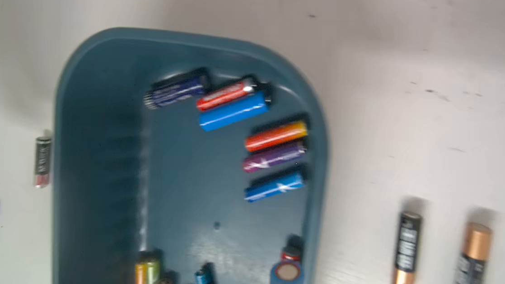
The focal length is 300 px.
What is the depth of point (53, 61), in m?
0.255
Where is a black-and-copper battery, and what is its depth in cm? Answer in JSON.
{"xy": [479, 234], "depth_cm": 17.6}
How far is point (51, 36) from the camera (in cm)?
25.2
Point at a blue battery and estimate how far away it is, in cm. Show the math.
Position in the image: (253, 104)
Edges: (200, 125), (269, 99)
Size in the image = sqrt((269 - 200)^2 + (125 - 99)^2) = 74 px
Physical size: about 5.2 cm
Distance from the camera = focal length * physical size / size in the image = 300 * 5.2 / 74 = 21.1 cm
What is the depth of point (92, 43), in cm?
16.6
